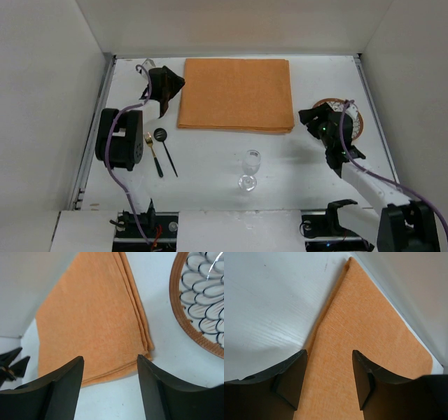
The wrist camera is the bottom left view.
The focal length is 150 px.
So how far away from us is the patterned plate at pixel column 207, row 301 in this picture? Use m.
~0.189 meters

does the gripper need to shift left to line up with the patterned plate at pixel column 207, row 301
no

